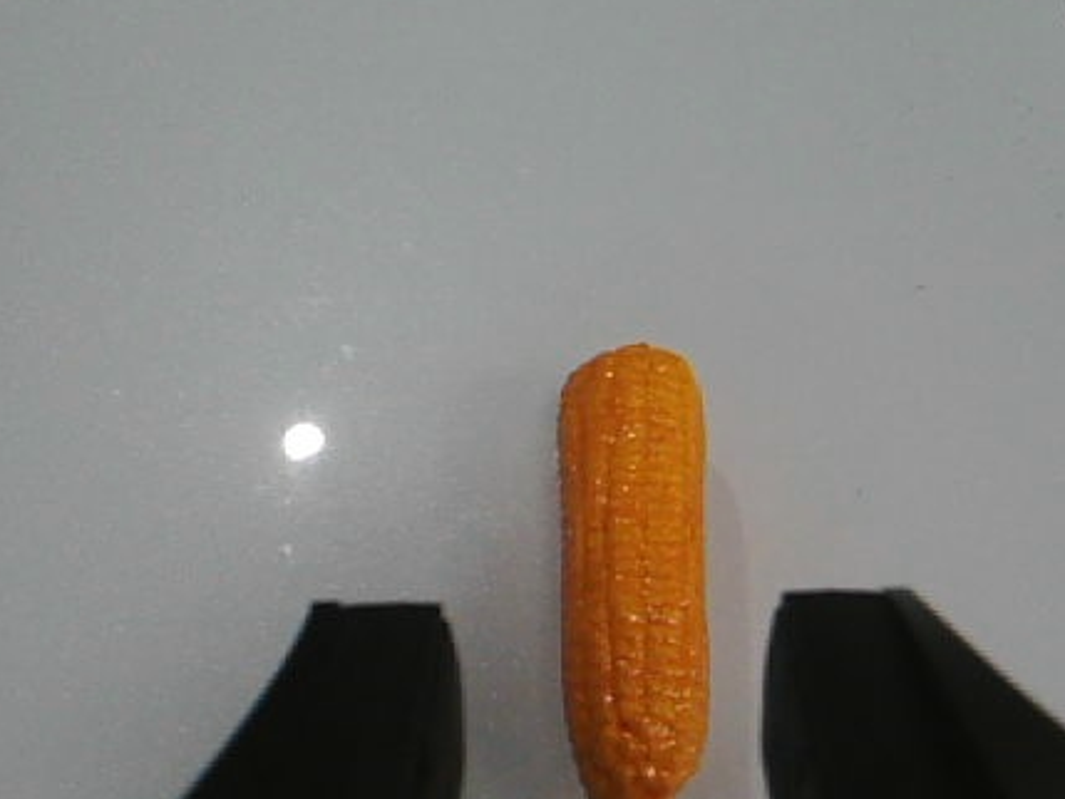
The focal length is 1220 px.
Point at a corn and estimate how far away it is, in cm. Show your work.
Position in the image: (631, 428)
Endpoints: (565, 593), (704, 590)
Size in the image = √((704 − 565)² + (593 − 590)²) = 139 px
True size ≈ 3.7 cm
Depth = focal length × true size ÷ size in the image = 1220 × 3.7 ÷ 139 = 32.5 cm
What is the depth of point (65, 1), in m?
0.512
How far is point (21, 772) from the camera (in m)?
0.336
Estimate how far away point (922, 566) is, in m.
0.368
